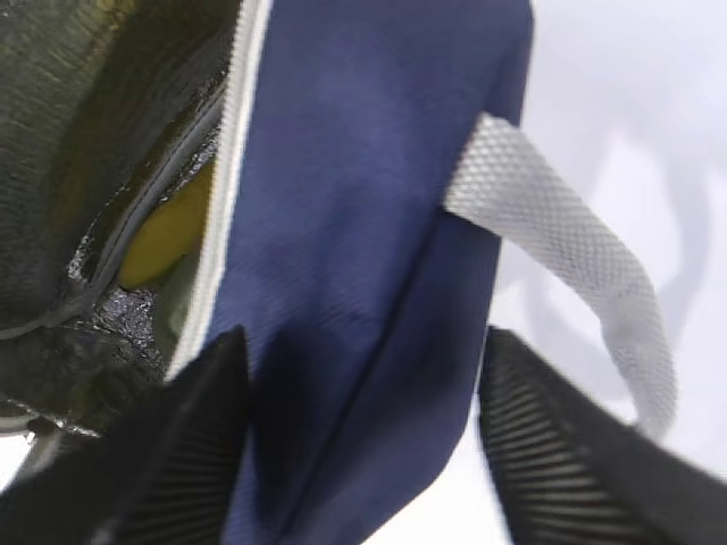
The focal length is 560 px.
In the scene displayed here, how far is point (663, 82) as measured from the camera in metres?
0.288

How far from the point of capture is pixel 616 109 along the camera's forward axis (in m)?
0.295

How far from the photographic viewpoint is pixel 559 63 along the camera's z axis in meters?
0.314

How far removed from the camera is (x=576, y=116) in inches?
11.90

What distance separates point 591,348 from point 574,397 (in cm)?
19.7

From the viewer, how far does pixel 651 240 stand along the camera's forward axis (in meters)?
0.271

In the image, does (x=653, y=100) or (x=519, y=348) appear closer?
(x=519, y=348)

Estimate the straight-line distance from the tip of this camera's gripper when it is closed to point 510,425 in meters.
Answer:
0.033

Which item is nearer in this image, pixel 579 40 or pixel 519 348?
pixel 519 348

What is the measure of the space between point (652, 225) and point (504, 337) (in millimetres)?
197

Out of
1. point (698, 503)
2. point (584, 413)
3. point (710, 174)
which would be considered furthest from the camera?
point (710, 174)

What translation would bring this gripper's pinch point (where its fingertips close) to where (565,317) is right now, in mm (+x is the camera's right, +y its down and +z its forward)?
(100, 7, 157)

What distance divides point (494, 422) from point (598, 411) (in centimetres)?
3.7

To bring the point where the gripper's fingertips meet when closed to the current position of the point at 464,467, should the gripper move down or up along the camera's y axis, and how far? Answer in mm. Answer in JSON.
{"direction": "down", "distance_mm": 80}

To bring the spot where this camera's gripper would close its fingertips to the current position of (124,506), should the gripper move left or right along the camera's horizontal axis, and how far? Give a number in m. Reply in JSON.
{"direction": "left", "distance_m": 0.029}

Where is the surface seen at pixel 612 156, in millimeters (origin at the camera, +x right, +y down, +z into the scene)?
(127, -49, 290)

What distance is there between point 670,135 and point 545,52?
8.3cm

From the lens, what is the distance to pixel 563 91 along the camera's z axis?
30.9cm

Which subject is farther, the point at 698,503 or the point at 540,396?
the point at 540,396

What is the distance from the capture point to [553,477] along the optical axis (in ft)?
0.290

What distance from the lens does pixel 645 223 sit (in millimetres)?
274

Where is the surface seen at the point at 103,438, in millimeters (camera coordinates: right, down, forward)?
(-37, 26, 79)

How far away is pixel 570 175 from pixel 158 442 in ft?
0.869

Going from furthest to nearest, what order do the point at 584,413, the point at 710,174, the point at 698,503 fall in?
the point at 710,174, the point at 584,413, the point at 698,503

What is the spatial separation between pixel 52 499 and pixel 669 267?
0.269 meters

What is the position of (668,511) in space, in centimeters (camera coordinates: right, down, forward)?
(3.3, 2.8, 6.1)

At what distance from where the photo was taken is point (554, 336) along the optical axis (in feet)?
0.912
